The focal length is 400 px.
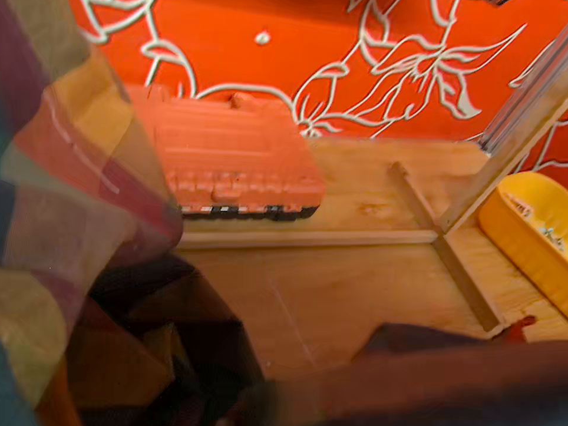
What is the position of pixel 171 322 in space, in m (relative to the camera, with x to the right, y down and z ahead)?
(-0.079, 0.071, 0.267)

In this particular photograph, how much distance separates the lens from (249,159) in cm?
48.8

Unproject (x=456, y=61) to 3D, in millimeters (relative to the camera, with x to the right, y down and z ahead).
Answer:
(292, -245, 722)

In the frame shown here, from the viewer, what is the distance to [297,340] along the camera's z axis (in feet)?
1.35

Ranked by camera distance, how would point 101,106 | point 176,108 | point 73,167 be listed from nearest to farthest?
point 73,167, point 101,106, point 176,108

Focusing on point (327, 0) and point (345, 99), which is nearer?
point (327, 0)

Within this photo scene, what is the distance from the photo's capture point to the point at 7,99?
0.14m

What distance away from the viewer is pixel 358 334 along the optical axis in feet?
1.47

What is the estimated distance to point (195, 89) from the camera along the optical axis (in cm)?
56.1

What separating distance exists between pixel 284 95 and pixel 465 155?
0.40m

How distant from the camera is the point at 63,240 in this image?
0.398ft

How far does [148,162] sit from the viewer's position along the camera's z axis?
225 millimetres

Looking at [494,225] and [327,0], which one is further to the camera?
[494,225]

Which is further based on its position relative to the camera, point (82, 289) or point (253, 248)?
point (253, 248)

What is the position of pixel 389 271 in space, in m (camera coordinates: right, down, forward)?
(0.132, 0.070, 0.528)

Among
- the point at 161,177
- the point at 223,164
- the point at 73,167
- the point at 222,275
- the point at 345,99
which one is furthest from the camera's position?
the point at 345,99

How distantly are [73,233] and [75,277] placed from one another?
0.01 metres

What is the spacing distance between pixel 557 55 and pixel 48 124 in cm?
89.5

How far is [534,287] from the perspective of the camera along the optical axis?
0.60 meters

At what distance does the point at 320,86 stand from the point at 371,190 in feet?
0.58

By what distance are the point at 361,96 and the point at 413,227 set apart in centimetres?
23.1

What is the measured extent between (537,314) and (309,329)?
34.3cm

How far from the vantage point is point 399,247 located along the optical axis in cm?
56.5
